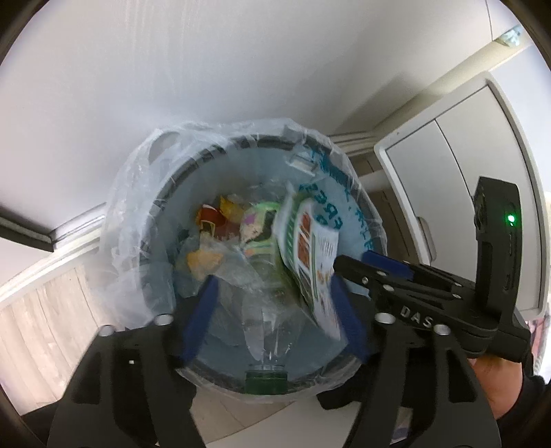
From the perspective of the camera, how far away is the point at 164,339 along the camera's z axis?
0.206 feet

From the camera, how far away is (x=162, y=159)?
17.6 centimetres

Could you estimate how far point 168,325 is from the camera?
7.0cm

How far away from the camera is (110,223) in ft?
0.538

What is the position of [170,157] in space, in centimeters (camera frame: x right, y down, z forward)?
(-9.8, -6.8, 17.4)

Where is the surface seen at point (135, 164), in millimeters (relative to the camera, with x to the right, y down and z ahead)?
(-157, -73, 192)

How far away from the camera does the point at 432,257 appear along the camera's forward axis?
319 millimetres

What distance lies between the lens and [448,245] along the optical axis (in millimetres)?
287

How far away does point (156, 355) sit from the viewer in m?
0.055

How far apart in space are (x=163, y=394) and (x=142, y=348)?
0.072 ft

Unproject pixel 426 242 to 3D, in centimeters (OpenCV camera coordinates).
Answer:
(28.2, 2.3, 32.1)

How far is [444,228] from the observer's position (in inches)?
11.39

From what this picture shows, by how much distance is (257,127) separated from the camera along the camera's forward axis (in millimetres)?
192
